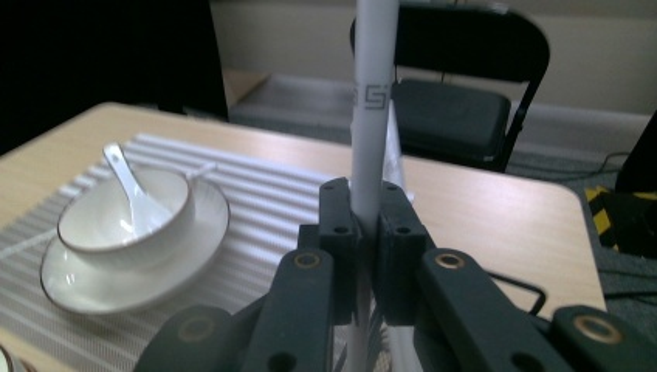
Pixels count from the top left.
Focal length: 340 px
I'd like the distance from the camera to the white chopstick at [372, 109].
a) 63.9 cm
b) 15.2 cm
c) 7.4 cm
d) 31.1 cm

c) 7.4 cm

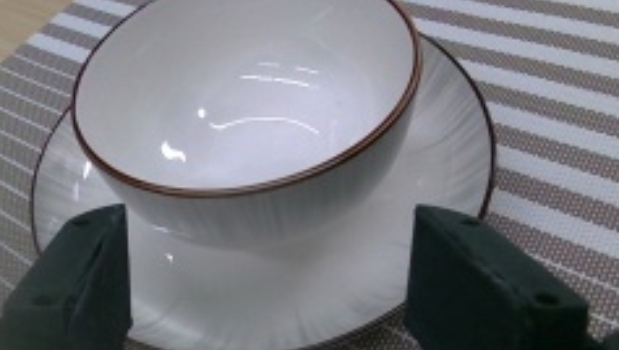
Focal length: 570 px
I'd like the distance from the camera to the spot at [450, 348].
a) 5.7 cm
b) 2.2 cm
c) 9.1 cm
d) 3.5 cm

c) 9.1 cm

